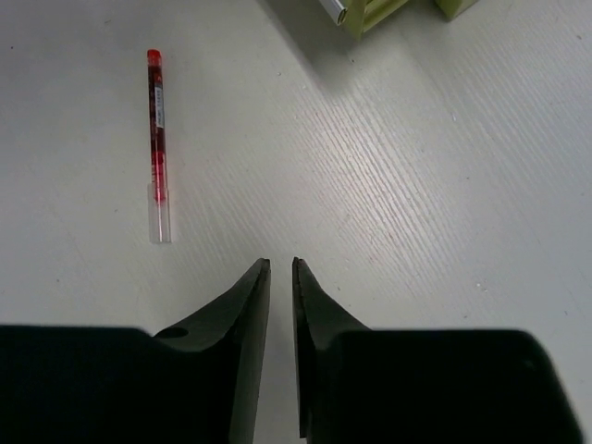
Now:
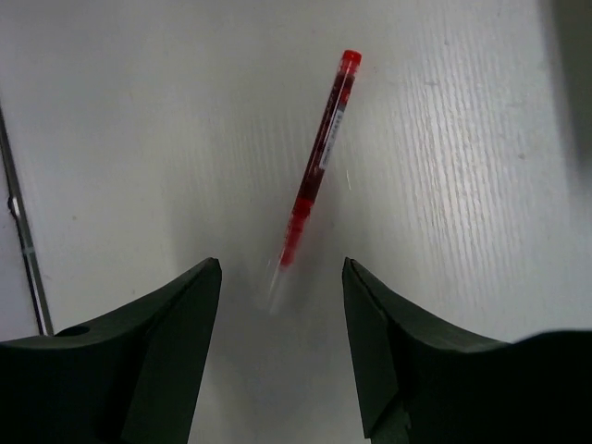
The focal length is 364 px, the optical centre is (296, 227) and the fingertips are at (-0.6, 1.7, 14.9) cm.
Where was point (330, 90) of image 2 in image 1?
[147, 77]
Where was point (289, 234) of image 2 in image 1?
[155, 179]
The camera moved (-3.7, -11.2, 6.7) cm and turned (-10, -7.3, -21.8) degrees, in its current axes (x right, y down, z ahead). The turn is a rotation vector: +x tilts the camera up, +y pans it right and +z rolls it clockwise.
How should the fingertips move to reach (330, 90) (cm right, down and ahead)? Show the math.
Match in image 1: (147, 77)
Lens distortion: small
Corrected for the turn = (147, 77) rotated by (10, 7.3, 21.8) degrees = (267, -37)
Parallax in y = -37 - 90 = -127 px
Pixels from centre = -37 - 227 = -264 px
Depth = (focal length × move down - pixels from centre × move ahead) / parallax = (364 × (-11.2) - (-264) × 6.7) / (-127) = (-4076.8 - (-1768.8)) / (-127) = -2308 / (-127) = 18.2 cm
Right of the camera = (x - centre x) × depth / focal length = (330 - 296) × 18.2 / 364 = 1.7 cm
Down from the camera = (y - centre y) × depth / focal length = (90 - 227) × 18.2 / 364 = -6.9 cm
From the fingertips = (right, down, depth) - fingertips = (1.7, -6.9, 18.2) - (-0.6, 1.7, 14.9) = (2.3, -8.6, 3.3) cm
Is that point where the fingertips would close? no
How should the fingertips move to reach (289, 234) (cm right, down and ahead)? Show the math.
Match in image 1: (155, 179)
Lens distortion: small
Corrected for the turn = (155, 179) rotated by (10, 7.3, 21.8) degrees = (239, 75)
Parallax in y = 75 - 234 = -159 px
Pixels from centre = 75 - 227 = -152 px
Depth = (focal length × move down - pixels from centre × move ahead) / parallax = (364 × (-11.2) - (-152) × 6.7) / (-159) = (-4076.8 - (-1018.4)) / (-159) = -3058.4 / (-159) = 19.2 cm
Right of the camera = (x - centre x) × depth / focal length = (289 - 296) × 19.2 / 364 = -0.4 cm
Down from the camera = (y - centre y) × depth / focal length = (234 - 227) × 19.2 / 364 = 0.4 cm
From the fingertips = (right, down, depth) - fingertips = (-0.4, 0.4, 19.2) - (-0.6, 1.7, 14.9) = (0.2, -1.3, 4.3) cm
Is that point where the fingertips would close? no
